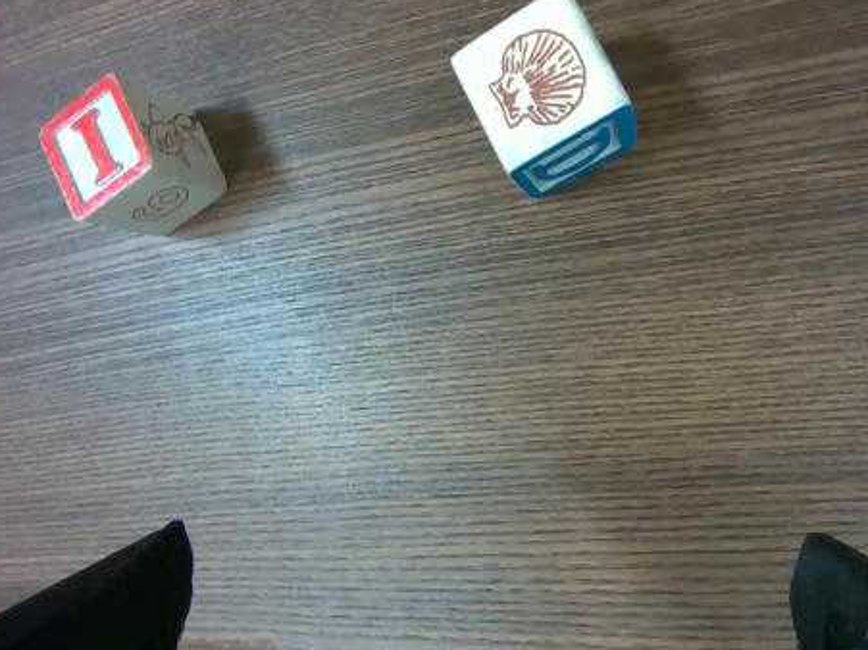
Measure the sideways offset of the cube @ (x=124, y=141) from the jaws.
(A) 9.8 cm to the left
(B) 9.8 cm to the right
(A) 9.8 cm to the left
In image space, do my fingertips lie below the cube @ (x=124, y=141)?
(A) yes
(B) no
(A) yes
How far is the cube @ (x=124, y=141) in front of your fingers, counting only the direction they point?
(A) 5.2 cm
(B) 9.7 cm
(B) 9.7 cm
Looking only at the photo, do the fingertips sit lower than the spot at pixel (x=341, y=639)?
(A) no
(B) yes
(A) no
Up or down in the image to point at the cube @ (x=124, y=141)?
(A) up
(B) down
(A) up
